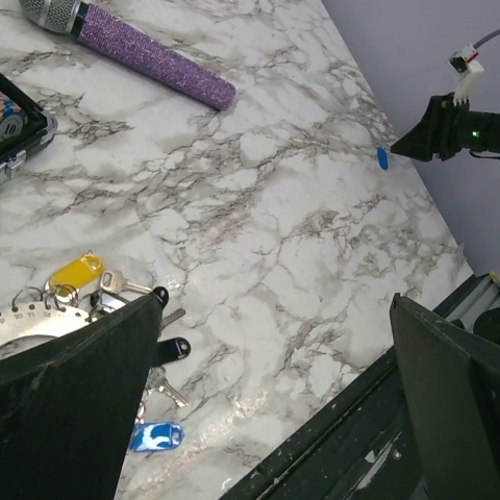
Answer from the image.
tcp to the yellow key @ (85, 270) along the approach axis, how far
Measure in cm. 13.9 centimeters
How far forward, along the gripper's axis, is the stray blue key @ (157, 436) from the tips of the jaws? Measure in cm. 2.0 centimeters
Is the gripper to the left of the stray blue key @ (157, 436) in the image? Yes or no? no
How much left-right adjustment before the fingers are lined up with the yellow key @ (85, 270)? Measure in cm. 17.6 centimeters to the left
